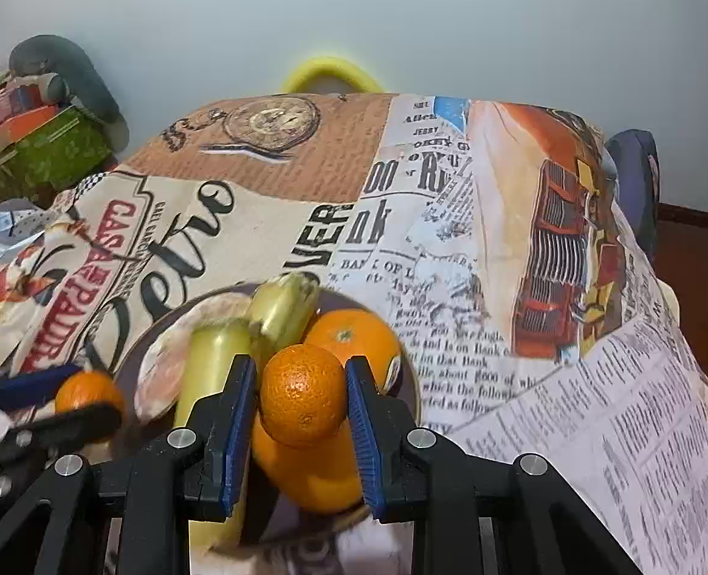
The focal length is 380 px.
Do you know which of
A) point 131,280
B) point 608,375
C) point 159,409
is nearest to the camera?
point 159,409

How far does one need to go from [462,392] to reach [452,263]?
112 millimetres

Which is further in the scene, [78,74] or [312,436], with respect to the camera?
[78,74]

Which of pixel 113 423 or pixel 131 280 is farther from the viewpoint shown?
pixel 131 280

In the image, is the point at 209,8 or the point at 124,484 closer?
the point at 124,484

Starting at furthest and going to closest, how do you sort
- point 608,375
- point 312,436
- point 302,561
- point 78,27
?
point 78,27 → point 608,375 → point 302,561 → point 312,436

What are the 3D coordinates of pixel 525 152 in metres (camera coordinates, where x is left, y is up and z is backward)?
(-0.192, 0.143, -0.363)

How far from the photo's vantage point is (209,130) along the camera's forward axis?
0.44m

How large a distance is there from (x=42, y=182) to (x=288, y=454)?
1.46 m

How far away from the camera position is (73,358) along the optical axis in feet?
0.79

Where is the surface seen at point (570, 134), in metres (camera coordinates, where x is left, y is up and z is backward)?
(-0.286, 0.189, -0.397)

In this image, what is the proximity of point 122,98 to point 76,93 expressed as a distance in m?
0.20

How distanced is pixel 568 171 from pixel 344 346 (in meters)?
0.34

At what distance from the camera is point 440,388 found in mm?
226

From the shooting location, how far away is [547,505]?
5.8 cm

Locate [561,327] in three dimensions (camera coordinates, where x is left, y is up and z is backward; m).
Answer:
(-0.154, -0.030, -0.245)

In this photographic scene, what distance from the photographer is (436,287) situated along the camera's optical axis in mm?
285

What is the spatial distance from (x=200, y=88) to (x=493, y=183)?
4.030ft

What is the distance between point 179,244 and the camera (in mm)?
333

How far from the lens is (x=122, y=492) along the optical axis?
2.30 inches

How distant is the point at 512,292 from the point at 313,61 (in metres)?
1.09

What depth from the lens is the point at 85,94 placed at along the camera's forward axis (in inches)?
40.88

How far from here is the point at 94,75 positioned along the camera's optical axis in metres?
1.02
